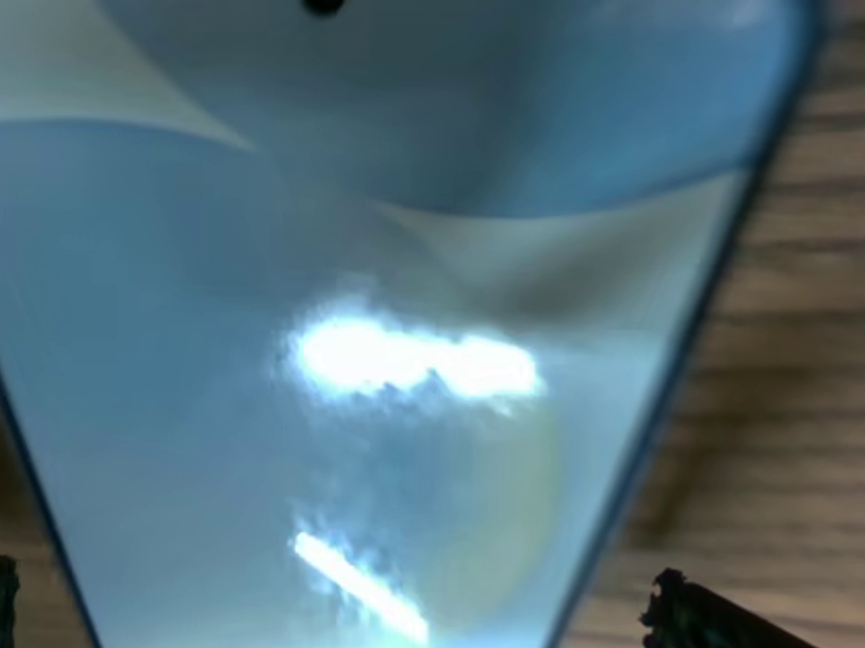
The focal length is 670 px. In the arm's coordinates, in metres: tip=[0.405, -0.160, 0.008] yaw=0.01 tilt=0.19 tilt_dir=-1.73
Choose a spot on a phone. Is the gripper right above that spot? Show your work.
Phone: pixel (333, 225)
Spot straight below the gripper: (332, 599)
Offset right in the picture ≈ 0.000 m
Offset up in the picture ≈ 0.058 m
Picture right, in the arm's axes = (cos(yaw), sin(yaw)) = (cos(0.01), sin(0.01)) = (1.000, 0.010)
Picture up, in the arm's axes = (-sin(yaw), cos(yaw)) = (-0.010, 1.000)
Move = offset right · picture right + offset up · picture up = 0.000 · (1.000, 0.010) + 0.058 · (-0.010, 1.000) = (-0.001, 0.058) m
New position = tip + move = (0.405, -0.160) + (-0.001, 0.058) = (0.404, -0.102) m
Length of the move = √((-0.001)² + 0.058²) = 0.058 m
Lined up (within 0.02 m)? 0.058 ≥ 0.02, so no
